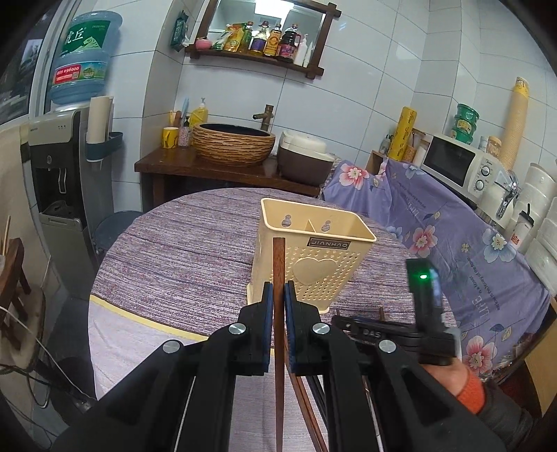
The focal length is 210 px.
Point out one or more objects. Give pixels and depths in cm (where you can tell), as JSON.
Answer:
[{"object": "microwave", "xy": [460, 160]}, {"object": "round purple table", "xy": [181, 250], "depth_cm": 36.6}, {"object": "rice cooker", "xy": [303, 156], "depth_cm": 76.6}, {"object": "water dispenser", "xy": [59, 153]}, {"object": "woven basin", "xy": [233, 143], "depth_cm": 75.2}, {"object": "floral-covered bench", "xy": [453, 236], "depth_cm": 64.6}]

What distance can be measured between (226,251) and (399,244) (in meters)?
0.507

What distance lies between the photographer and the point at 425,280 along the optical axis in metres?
0.179

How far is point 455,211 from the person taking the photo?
65.9 cm

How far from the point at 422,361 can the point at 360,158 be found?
4.532 feet

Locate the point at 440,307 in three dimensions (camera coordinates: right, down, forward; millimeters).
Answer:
(159, 73, 157)

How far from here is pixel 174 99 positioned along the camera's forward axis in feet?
2.996

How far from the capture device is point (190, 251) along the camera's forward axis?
0.370m

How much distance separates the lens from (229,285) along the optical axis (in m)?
0.331

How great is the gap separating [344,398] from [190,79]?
1.328m

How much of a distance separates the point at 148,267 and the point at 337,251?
0.970 feet

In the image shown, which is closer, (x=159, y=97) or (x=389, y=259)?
(x=389, y=259)

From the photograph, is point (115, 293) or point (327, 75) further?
point (327, 75)

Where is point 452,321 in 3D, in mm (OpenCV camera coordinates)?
(414, 209, 351)

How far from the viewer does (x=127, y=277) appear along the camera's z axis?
27.7 cm

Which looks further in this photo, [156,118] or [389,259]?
[156,118]

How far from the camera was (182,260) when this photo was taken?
346 mm

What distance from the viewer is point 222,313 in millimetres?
283
